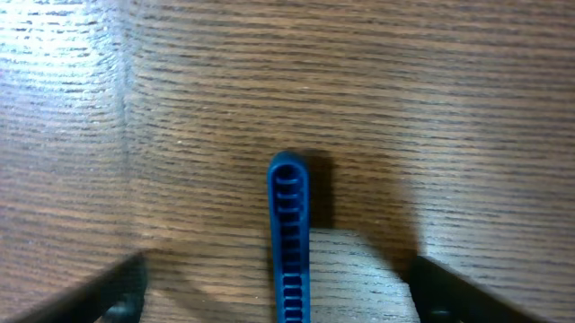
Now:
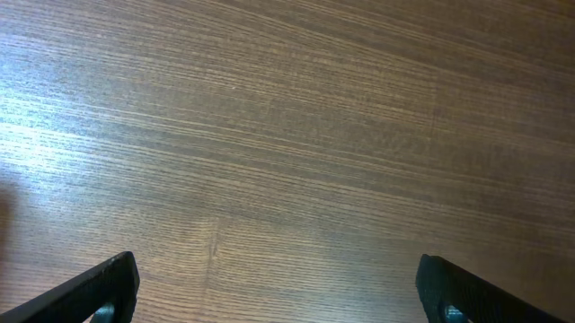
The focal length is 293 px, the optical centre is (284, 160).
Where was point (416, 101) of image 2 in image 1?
out of view
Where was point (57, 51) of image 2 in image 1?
out of view
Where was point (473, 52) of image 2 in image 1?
out of view
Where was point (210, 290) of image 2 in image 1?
[142, 182]
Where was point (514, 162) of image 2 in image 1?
out of view
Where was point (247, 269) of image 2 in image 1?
[229, 127]
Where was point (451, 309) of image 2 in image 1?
on the gripper
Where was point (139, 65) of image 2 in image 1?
out of view
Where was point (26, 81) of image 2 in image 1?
out of view
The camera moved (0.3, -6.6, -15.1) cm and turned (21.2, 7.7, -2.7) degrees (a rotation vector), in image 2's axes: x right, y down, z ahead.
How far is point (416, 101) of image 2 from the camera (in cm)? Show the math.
In image 1: out of view, so can't triangulate
Depth: about 24.9 cm
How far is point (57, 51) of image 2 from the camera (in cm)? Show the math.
In image 1: out of view, so can't triangulate
Depth: about 21.5 cm
